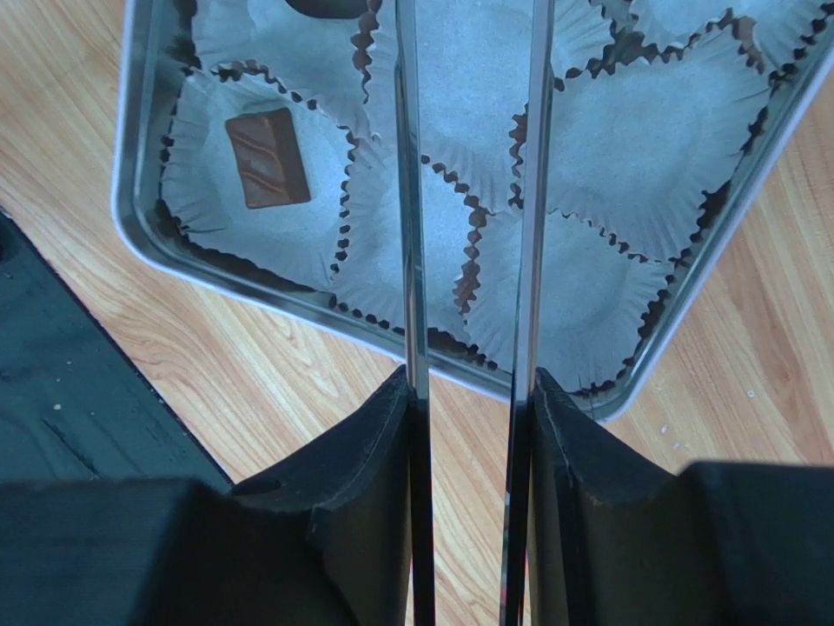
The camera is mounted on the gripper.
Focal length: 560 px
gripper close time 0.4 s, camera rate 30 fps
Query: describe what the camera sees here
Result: A gripper with two long shiny fingers reaches over a metal tray of pale fluted paper liners, most of them empty, with a rectangular brown chocolate in one and part of a dark round item at the top edge.
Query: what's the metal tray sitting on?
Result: The tray is sitting on a surface with a light wood grain.
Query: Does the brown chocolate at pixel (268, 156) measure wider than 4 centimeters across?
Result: Nope.
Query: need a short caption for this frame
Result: Gripper over a mostly empty lined tray
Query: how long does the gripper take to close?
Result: The gripper takes 0.4 s to close.
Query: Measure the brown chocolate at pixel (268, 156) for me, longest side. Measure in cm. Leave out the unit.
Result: 3.3
